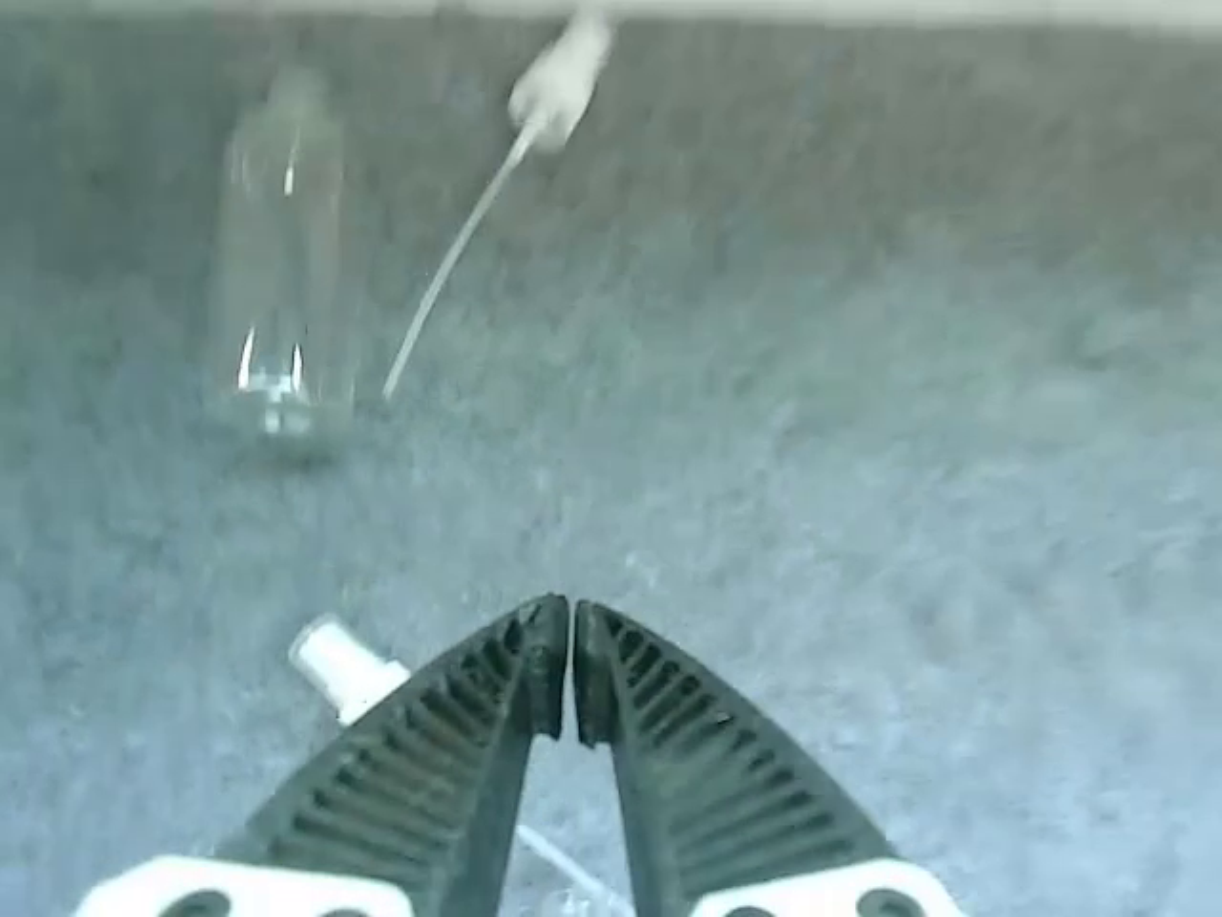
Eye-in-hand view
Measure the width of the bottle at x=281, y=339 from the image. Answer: Around 0.040 m across.
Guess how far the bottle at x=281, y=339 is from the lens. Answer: Around 0.282 m.
